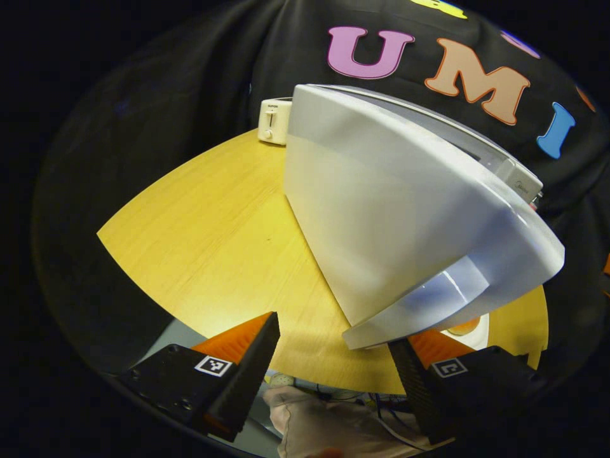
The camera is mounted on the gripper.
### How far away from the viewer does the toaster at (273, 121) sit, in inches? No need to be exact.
It's roughly 21 in from the lens.

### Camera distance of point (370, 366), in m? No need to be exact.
Close to 0.20 m.

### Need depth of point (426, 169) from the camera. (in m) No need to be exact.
Looks like 0.09 m.

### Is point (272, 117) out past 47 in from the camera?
nope

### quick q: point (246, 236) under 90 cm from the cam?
yep

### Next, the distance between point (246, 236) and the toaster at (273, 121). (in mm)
About 420 mm.

